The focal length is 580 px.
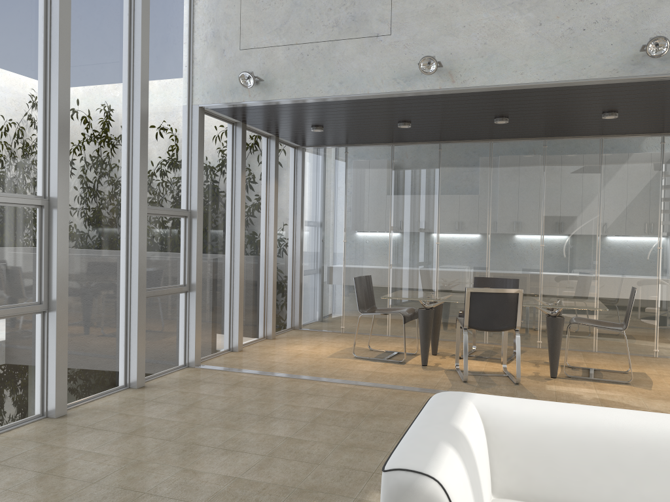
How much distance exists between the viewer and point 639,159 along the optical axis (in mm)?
7050

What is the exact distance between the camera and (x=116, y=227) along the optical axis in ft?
16.4

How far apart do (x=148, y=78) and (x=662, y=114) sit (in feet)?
16.5

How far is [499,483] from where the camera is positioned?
2253 mm

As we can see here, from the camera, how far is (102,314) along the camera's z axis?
4.85m

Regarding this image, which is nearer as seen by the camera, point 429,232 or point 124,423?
point 124,423

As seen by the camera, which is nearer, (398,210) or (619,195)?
(619,195)

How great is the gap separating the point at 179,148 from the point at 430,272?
149 inches

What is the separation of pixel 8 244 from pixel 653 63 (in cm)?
498

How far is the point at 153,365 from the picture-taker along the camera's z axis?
5514 millimetres

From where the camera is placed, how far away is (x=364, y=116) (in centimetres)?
628

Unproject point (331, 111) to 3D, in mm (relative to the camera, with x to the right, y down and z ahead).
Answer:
(-38, -1467, 6092)

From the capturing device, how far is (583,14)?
471 centimetres

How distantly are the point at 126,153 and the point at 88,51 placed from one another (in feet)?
2.90

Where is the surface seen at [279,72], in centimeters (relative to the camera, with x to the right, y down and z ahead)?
(-54, -173, 562)

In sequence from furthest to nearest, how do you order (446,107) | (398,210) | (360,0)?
(398,210) > (446,107) > (360,0)

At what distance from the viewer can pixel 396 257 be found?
8.09 meters

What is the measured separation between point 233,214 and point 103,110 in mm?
2269

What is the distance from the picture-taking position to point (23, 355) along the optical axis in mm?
4112

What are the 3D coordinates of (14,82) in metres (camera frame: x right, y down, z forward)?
(-2.20, -1.16, 3.99)

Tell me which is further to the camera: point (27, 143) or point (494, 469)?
point (27, 143)

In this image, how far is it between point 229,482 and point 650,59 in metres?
4.35

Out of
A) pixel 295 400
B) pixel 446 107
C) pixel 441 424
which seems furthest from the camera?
pixel 446 107
